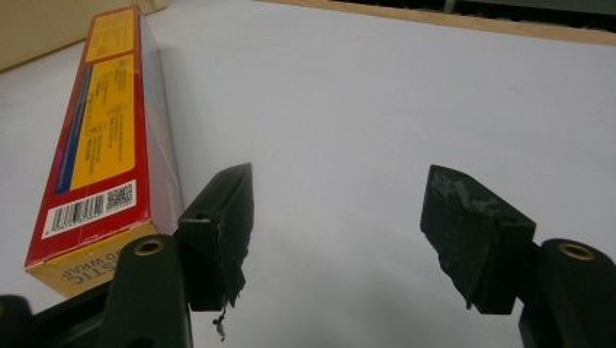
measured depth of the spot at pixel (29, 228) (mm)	211
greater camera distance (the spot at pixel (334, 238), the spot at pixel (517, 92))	spot at pixel (517, 92)
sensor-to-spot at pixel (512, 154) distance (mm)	227
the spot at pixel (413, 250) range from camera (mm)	180
